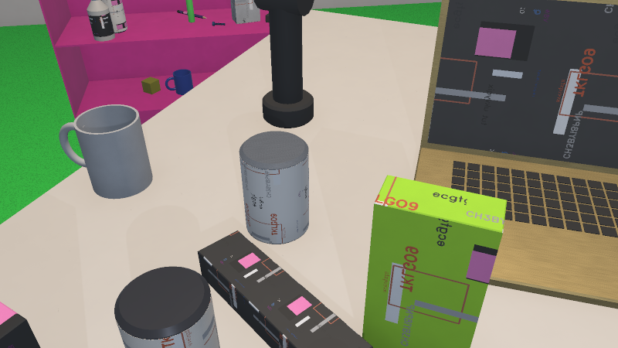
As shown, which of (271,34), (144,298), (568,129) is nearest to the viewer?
(144,298)

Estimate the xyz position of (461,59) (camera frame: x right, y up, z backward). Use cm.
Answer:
(19.9, 14.8, -66.7)

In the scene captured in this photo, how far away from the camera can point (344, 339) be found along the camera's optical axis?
430 millimetres

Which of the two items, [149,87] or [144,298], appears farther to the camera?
[149,87]

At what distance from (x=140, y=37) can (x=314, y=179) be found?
4.365 ft

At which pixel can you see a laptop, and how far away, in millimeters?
(557, 136), 673 millimeters

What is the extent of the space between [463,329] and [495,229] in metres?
0.107

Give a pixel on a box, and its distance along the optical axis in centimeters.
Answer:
(283, 311), 45.5 centimeters

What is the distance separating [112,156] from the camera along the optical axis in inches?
24.39

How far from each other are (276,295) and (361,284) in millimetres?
104

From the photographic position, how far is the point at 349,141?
2.520 feet

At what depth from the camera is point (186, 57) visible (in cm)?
213.0

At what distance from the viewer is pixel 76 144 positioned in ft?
7.289

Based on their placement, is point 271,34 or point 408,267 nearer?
point 408,267

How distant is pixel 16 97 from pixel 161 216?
238.7 centimetres

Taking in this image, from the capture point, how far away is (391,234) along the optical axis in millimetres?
384

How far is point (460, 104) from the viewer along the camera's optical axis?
2.264ft

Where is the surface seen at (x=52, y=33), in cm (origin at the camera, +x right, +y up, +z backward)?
(-84.2, 45.9, -170.7)

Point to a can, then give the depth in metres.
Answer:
(276, 186), 0.531 metres

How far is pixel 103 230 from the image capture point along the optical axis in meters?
0.604
